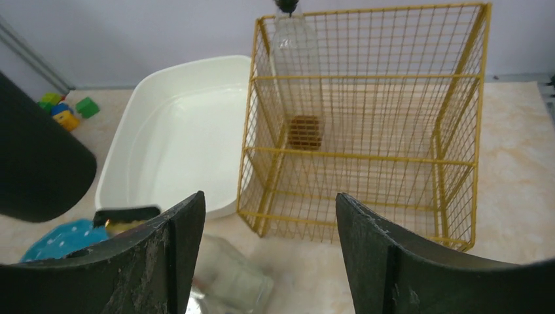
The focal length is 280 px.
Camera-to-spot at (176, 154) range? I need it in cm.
58.3 cm or so.
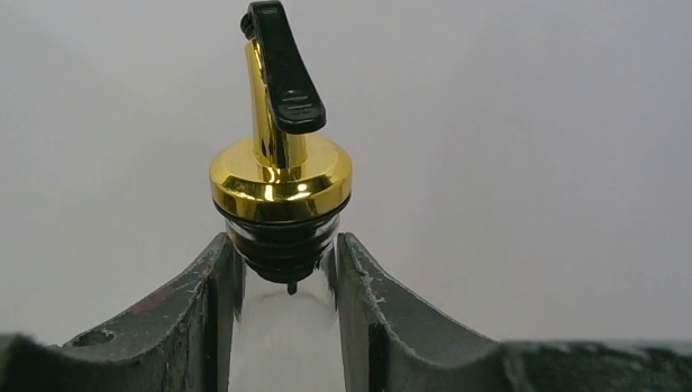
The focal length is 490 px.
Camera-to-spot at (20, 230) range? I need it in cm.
40.3 cm or so.
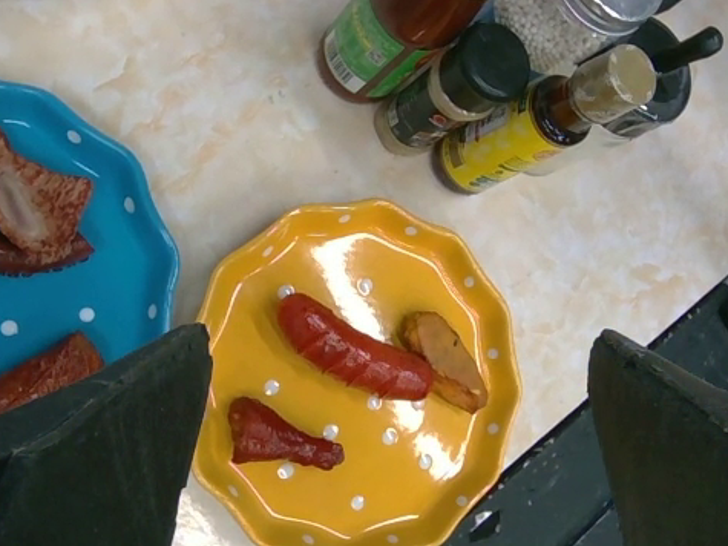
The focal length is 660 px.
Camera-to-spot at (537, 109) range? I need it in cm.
32.1 cm or so.
